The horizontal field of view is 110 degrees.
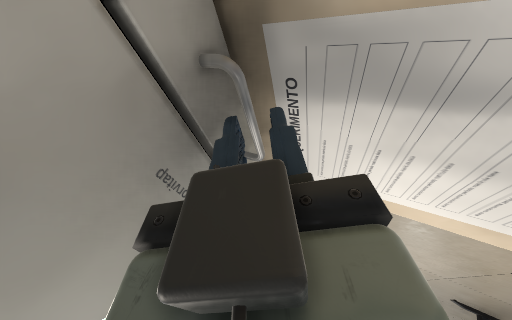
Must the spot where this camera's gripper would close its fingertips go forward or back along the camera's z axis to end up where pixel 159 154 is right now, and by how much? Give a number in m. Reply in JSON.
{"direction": "back", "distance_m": 0.033}

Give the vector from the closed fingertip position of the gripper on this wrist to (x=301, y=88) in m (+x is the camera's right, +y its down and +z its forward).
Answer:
(0.040, -0.034, 0.005)

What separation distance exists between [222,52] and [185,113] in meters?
0.060

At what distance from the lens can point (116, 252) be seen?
11.4 cm

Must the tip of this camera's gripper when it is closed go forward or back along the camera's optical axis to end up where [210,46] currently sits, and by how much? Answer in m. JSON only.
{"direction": "back", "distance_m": 0.019}

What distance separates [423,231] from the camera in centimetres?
160.9

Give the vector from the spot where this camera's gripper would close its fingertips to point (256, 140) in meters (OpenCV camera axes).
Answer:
(0.000, 0.010, 0.025)

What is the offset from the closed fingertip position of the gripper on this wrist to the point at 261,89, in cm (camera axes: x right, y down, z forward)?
(0.5, -4.2, 2.7)

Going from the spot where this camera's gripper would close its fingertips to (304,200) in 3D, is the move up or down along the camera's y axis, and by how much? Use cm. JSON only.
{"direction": "down", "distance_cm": 4.5}

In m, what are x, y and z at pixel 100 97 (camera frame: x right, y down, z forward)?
(-0.075, -0.030, 0.087)

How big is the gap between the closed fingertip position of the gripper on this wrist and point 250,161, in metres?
0.099

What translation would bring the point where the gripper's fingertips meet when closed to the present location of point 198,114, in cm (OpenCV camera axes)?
(-4.6, -0.7, -1.2)

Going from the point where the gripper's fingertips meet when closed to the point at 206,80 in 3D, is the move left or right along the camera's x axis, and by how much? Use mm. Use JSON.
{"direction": "left", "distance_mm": 39}

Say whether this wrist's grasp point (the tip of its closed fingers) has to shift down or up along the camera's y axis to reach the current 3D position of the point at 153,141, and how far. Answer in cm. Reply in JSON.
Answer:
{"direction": "down", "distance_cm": 1.7}

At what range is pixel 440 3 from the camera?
0.293 ft

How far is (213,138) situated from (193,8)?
9.3cm

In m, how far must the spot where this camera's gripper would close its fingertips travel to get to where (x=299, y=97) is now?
0.052

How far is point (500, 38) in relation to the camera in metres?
0.090

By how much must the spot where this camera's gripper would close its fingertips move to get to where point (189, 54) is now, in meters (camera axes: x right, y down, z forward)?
(-0.045, -0.042, -0.033)

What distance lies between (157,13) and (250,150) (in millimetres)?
164
